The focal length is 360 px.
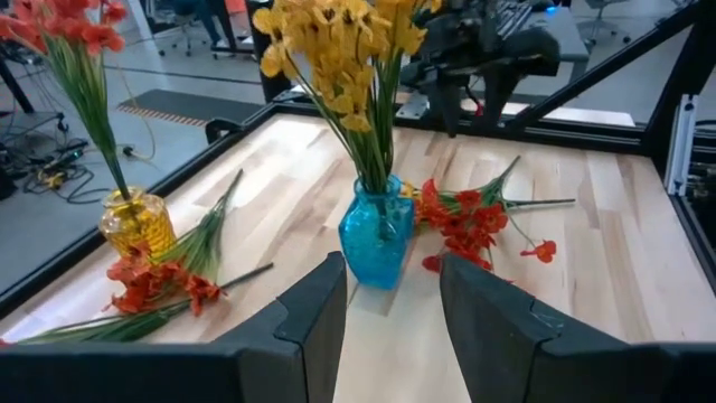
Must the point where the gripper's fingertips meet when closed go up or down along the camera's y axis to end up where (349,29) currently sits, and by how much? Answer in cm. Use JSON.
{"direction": "up", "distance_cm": 13.1}

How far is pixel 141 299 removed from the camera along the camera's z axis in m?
0.392

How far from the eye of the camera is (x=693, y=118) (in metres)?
0.528

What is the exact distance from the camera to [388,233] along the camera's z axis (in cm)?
36.2

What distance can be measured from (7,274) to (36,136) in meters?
1.711

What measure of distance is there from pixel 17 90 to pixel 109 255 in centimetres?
349.9

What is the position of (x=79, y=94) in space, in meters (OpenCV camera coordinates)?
(-0.293, -0.115, 0.374)

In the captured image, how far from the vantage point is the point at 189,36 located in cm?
504.4

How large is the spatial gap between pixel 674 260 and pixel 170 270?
0.578m

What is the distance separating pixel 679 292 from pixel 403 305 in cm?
29.6

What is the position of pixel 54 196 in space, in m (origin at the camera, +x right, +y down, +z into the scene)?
(-1.882, -0.051, 2.196)

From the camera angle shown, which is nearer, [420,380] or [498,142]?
[420,380]

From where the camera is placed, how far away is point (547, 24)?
1.118 metres

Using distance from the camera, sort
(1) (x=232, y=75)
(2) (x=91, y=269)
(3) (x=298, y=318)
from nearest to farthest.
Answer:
(3) (x=298, y=318)
(2) (x=91, y=269)
(1) (x=232, y=75)

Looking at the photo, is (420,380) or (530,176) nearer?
(420,380)

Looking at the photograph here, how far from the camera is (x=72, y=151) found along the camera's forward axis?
2583 millimetres

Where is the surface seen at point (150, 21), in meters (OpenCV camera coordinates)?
(-2.864, -2.486, 4.871)

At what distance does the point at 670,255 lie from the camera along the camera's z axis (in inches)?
16.81

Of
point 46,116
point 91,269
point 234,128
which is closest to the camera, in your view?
point 91,269

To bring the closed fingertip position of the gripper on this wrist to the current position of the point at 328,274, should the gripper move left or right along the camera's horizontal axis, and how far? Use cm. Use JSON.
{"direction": "left", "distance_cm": 1.8}

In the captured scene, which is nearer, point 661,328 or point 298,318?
point 298,318

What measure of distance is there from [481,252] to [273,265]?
0.845ft

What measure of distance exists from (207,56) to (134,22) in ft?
4.828

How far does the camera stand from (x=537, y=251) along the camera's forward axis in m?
0.404

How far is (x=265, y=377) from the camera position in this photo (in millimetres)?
43

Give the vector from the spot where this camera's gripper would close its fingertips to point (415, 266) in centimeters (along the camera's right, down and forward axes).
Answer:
(5.5, 5.6, 32.6)

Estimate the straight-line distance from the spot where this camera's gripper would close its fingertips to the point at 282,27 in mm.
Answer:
183
